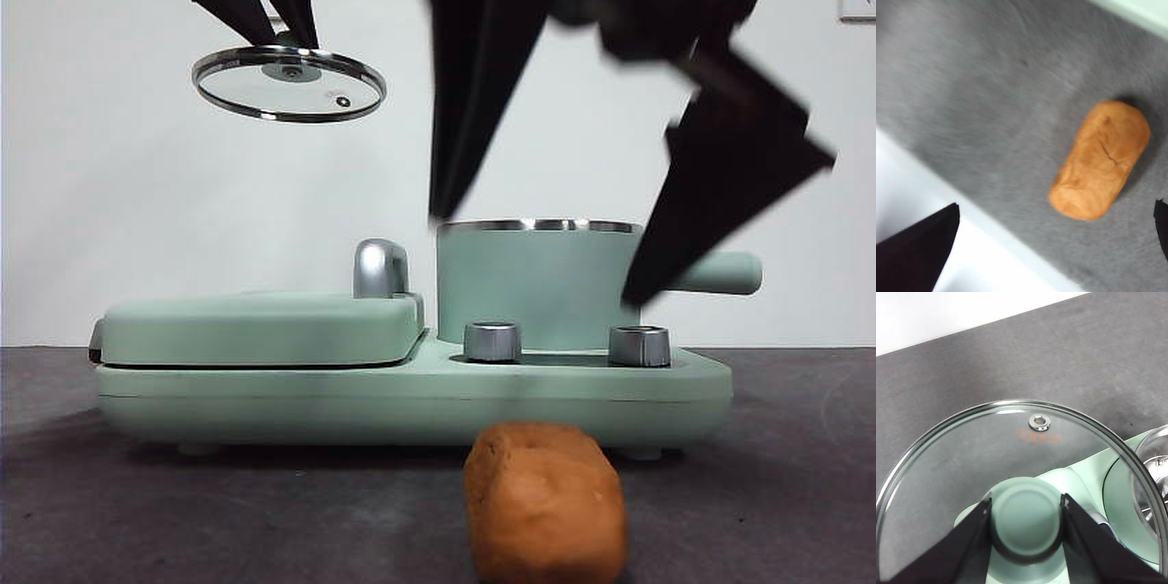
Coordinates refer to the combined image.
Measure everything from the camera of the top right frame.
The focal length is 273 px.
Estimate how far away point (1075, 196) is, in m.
0.188
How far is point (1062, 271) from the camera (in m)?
0.247
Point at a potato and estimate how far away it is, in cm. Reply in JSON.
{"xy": [1100, 159], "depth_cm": 18.1}
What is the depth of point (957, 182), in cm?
27.3
